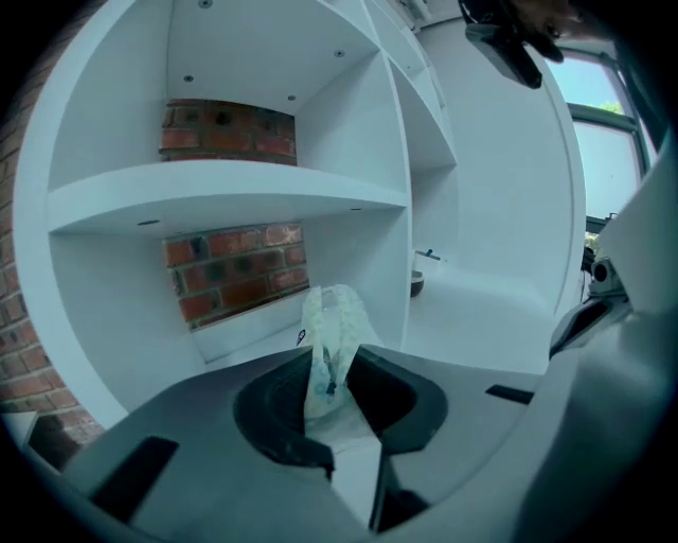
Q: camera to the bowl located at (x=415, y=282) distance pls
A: Close to 46.1 cm.
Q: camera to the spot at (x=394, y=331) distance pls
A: Close to 22.3 cm.
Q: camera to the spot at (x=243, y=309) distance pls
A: Close to 35.0 cm.
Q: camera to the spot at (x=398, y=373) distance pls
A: Close to 6.3 cm.
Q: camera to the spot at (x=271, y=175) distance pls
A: Close to 7.2 cm.
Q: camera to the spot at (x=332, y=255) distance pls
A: Close to 28.6 cm.
